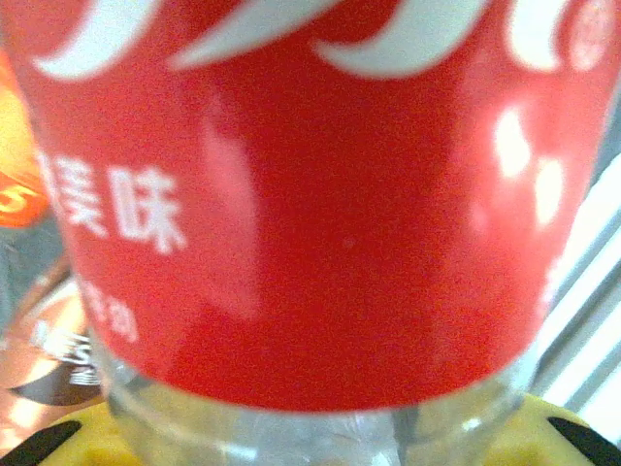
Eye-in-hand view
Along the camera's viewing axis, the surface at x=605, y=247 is 7 inches out.
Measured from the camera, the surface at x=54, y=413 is 6 inches away.
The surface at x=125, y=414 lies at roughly 3 inches from the camera.
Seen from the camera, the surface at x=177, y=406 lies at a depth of 4 inches.
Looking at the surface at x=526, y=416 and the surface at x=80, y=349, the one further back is the surface at x=80, y=349.
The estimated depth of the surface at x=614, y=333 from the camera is 7 inches.
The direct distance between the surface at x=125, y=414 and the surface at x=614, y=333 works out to 8 inches.
